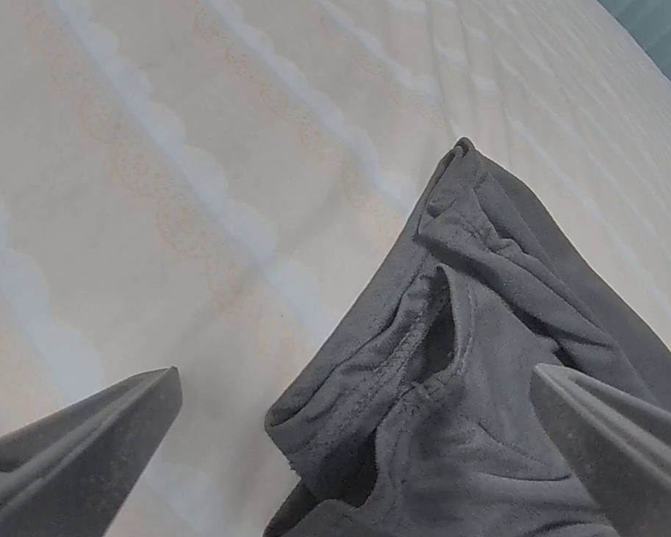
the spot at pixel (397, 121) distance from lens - 20 centimetres
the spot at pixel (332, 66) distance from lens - 20 centimetres
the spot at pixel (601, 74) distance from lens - 45 centimetres
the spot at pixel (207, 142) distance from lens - 15 centimetres
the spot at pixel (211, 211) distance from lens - 14 centimetres
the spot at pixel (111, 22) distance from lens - 15 centimetres
